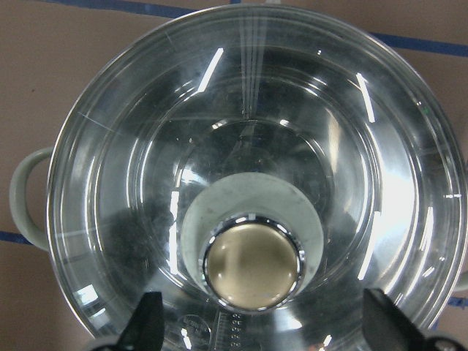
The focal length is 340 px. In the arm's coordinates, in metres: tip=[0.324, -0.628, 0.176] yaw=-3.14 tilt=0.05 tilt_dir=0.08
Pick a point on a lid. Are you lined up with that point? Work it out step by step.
Lid: at (268, 124)
Going straight down, the gripper lands at: (261, 300)
Error right in the picture ≈ 0.008 m
Error up in the picture ≈ 0.088 m
Picture right, in the arm's axes = (cos(yaw), sin(yaw)) = (cos(-3.14), sin(-3.14)) = (-1.000, -0.002)
Picture up, in the arm's axes = (-sin(yaw), cos(yaw)) = (0.002, -1.000)
Move = error right × picture right + error up × picture up = 0.008 × (-1.000, -0.002) + 0.088 × (0.002, -1.000) = (-0.008, -0.088) m
Goal = tip + move = (0.324, -0.628) + (-0.008, -0.088) = (0.316, -0.716) m
Length of the move = √((-0.008)² + (-0.088)²) = 0.088 m
Lined up (within 0.02 m)? 0.088 ≥ 0.02, so no
